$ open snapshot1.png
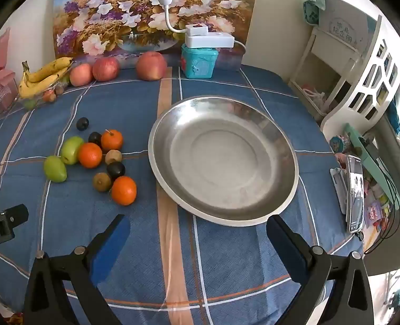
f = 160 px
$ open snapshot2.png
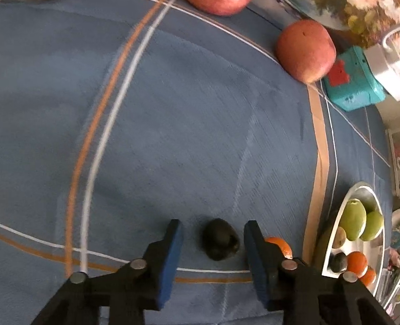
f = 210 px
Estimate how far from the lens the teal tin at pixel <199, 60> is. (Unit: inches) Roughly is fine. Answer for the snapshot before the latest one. 13
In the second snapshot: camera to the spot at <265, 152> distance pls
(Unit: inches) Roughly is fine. 6
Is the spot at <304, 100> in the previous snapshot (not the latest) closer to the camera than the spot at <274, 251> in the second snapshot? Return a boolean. false
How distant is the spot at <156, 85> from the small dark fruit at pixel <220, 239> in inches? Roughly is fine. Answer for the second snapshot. 4
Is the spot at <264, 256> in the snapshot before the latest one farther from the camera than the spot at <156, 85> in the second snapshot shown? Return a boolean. true
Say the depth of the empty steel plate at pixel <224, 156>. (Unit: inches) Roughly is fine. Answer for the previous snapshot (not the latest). 10
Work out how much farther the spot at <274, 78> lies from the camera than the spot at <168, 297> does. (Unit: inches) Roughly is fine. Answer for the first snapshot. 13
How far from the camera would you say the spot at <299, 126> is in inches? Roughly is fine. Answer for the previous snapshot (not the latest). 13
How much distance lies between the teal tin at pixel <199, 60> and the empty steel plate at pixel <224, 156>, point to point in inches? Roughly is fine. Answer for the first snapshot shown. 10
